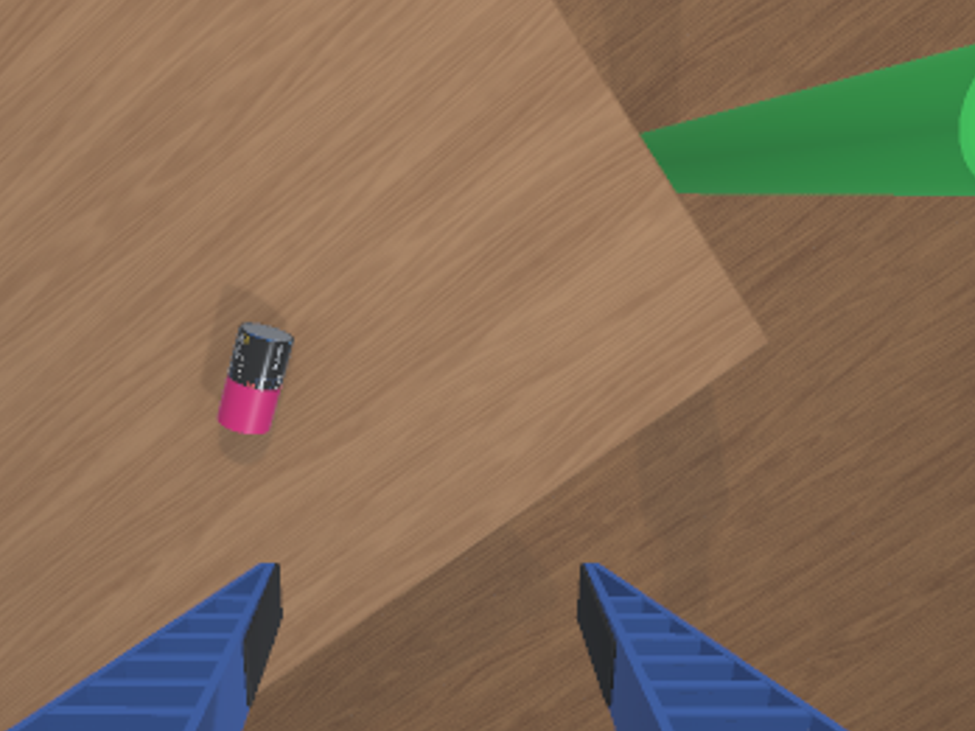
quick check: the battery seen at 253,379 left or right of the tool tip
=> Left.
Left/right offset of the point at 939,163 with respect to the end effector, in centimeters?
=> Right: 30.5 centimeters.
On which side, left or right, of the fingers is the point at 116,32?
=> Left.
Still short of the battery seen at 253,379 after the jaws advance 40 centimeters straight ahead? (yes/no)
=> No.
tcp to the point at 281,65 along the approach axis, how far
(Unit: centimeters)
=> 28.5 centimeters.
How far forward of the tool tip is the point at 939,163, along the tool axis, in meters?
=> 0.293 meters.
